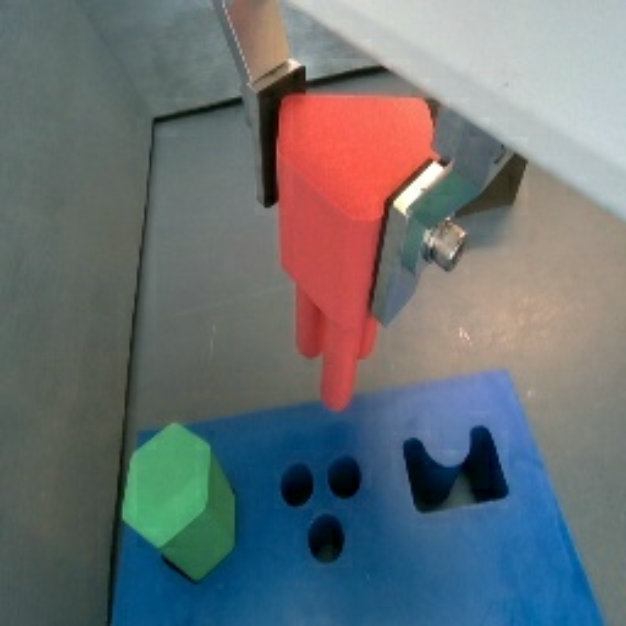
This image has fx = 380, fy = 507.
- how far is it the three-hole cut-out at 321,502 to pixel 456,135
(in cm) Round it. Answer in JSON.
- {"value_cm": 16}
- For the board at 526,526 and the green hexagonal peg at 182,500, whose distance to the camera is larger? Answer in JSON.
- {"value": "board"}
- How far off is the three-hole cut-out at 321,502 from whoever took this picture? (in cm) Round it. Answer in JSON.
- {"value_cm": 21}
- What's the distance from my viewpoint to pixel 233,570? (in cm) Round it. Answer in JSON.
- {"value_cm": 19}
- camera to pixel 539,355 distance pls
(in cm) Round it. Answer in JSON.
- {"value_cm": 29}
